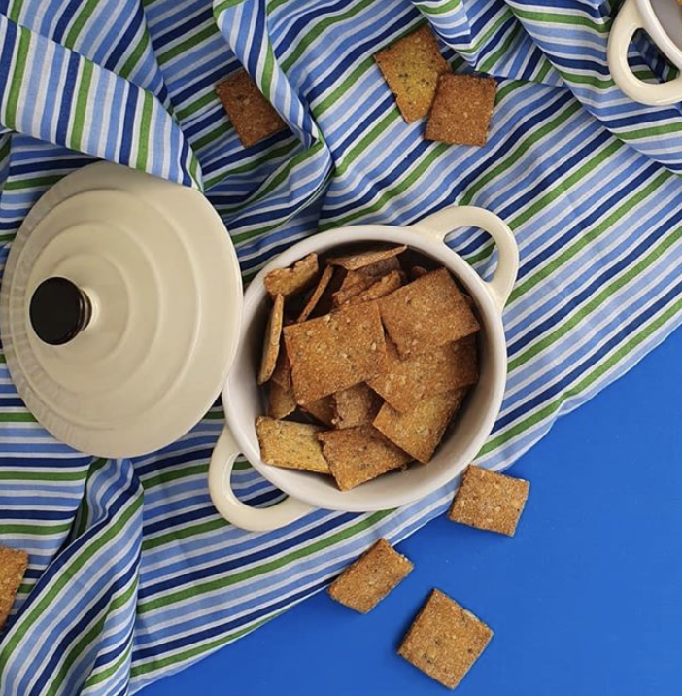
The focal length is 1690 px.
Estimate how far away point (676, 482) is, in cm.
63.3
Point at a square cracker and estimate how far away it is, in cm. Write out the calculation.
Position in the image: (426, 373)
Endpoints: (374, 390), (477, 358)
Size in the image = √((477 - 374)² + (390 - 358)²) = 108 px
Physical size ≈ 3.7 cm
Distance from the camera = focal length · physical size / size in the image = 1690 · 3.7 / 108 = 57.9 cm
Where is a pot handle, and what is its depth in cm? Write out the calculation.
Position in the image: (490, 226)
Endpoints: (443, 208), (515, 275)
Size in the image = √((515 - 443)² + (275 - 208)²) = 98 px
Physical size ≈ 3.3 cm
Distance from the camera = focal length · physical size / size in the image = 1690 · 3.3 / 98 = 56.9 cm
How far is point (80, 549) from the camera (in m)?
0.62
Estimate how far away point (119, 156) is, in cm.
56.4
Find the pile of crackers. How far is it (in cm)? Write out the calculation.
Position in the image: (362, 363)
Endpoints: (306, 469), (421, 258)
Size in the image = √((421 - 306)² + (469 - 258)²) = 240 px
Physical size ≈ 8.3 cm
Distance from the camera = focal length · physical size / size in the image = 1690 · 8.3 / 240 = 58.4 cm
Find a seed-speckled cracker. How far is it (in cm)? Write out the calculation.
Position in the image: (335, 351)
Endpoints: (292, 378), (380, 323)
Size in the image = √((380 - 292)² + (378 - 323)²) = 104 px
Physical size ≈ 3.5 cm
Distance from the camera = focal length · physical size / size in the image = 1690 · 3.5 / 104 = 56.9 cm
